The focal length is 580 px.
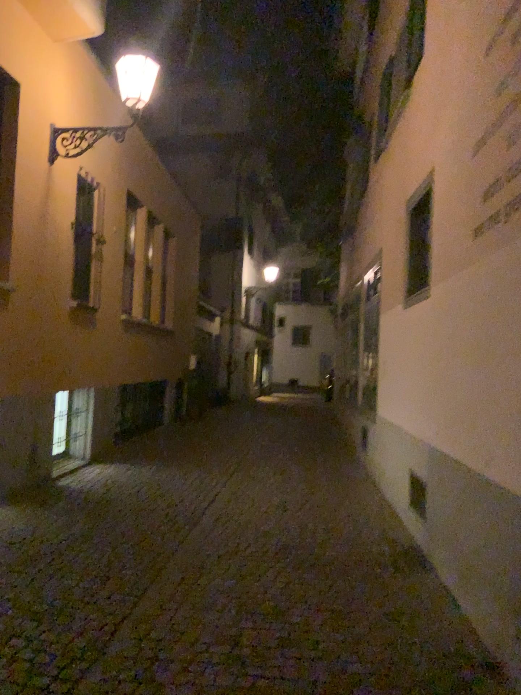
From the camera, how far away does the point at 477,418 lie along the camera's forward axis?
348 cm

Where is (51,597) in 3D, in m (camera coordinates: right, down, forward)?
(-1.29, 1.59, 3.58)

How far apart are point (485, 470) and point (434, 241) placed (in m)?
2.15

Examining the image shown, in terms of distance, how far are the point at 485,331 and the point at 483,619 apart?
158cm

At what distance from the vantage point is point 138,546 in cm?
456

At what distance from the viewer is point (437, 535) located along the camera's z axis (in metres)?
4.22

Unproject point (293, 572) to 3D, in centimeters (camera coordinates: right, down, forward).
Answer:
(24, 165, 411)

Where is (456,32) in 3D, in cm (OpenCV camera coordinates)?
(150, -235, 443)

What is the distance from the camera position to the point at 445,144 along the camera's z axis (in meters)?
4.57

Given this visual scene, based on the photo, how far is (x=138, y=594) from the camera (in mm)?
3703

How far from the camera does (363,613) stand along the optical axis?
11.4 ft

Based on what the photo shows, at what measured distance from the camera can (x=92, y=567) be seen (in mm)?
4078

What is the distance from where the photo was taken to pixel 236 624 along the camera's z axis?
3.33 meters

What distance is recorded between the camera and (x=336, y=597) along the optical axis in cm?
371
